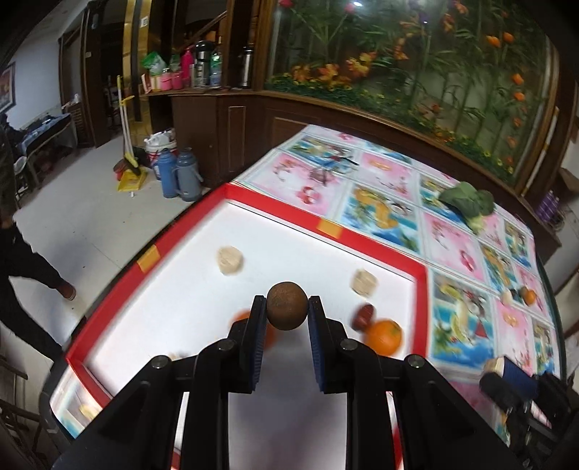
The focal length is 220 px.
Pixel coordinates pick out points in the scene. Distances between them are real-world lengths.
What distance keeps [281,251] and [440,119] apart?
1274 millimetres

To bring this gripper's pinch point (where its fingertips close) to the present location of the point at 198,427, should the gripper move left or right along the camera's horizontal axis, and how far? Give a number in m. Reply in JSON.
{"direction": "left", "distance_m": 0.024}

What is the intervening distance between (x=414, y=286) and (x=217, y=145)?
1.378 m

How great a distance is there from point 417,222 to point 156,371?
378mm

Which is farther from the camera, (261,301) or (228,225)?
(228,225)

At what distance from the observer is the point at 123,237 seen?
1.153m

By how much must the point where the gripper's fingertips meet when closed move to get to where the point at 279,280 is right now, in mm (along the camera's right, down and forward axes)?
(-7, -2, 75)

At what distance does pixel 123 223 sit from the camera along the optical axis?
1.228 m

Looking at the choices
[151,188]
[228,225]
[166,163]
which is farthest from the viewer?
[151,188]

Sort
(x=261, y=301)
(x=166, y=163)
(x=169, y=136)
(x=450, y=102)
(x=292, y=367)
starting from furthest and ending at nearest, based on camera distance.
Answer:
1. (x=169, y=136)
2. (x=166, y=163)
3. (x=450, y=102)
4. (x=292, y=367)
5. (x=261, y=301)

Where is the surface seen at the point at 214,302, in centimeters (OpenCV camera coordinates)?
(-6.2, 5.0, 18.0)

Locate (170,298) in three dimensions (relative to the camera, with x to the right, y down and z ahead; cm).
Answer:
(-10.3, 4.8, 17.3)

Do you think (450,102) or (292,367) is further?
(450,102)

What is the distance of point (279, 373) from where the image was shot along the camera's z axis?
0.148 meters

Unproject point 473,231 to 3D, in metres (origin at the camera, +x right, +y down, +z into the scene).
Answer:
(0.377, -0.027, 0.335)

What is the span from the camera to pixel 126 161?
1.462 m

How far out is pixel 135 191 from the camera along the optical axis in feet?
4.820

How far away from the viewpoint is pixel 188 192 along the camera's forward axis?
140.0 centimetres

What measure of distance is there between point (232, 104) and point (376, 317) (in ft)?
4.404

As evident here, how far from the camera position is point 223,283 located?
0.194 meters

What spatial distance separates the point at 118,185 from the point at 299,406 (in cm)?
203.6

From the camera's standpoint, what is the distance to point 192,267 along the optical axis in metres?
0.199

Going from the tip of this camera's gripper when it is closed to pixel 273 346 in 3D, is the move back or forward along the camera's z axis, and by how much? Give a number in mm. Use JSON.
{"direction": "forward", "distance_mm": 31}

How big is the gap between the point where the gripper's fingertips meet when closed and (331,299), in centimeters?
8.2

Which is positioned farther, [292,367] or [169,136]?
[169,136]

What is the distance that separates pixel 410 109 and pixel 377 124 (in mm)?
236

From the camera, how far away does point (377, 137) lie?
3.359 ft
